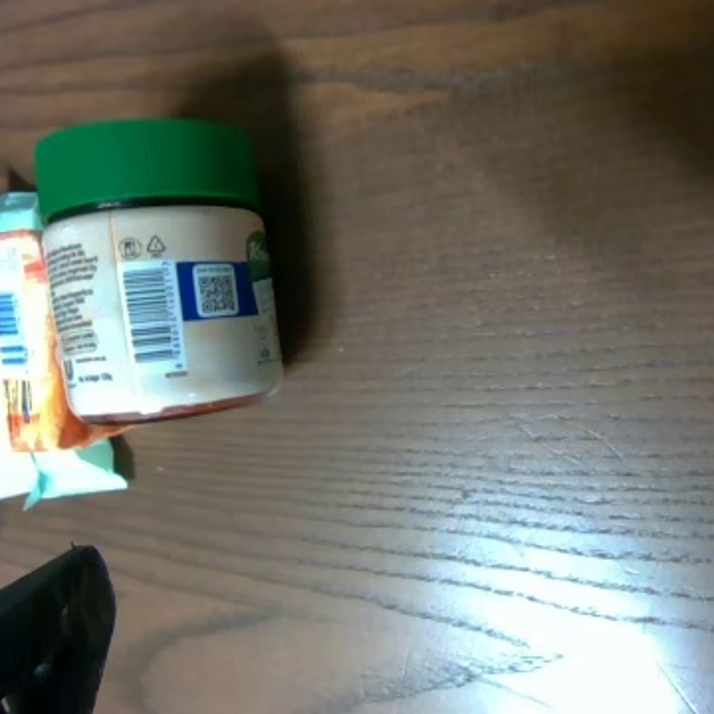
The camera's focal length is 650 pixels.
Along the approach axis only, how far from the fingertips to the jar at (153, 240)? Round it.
About 10 cm
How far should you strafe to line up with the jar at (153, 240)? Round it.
7 cm left
